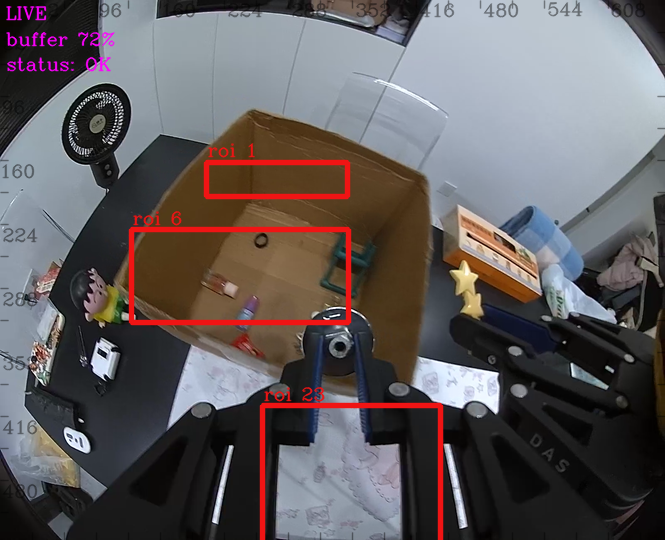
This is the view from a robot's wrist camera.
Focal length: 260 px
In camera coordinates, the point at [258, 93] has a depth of 100 centimeters.
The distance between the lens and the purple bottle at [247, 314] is 37 centimeters.
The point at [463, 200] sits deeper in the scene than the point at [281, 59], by 56 centimeters.
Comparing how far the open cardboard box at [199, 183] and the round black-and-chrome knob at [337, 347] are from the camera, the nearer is the round black-and-chrome knob.
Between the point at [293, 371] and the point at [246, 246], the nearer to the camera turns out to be the point at [293, 371].
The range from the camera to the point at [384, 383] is 8 centimeters.
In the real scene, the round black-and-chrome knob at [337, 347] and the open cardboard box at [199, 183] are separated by 26 centimeters, point to point.
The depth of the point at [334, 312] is 13 centimeters.
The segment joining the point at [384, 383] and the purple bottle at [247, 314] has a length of 33 centimeters.
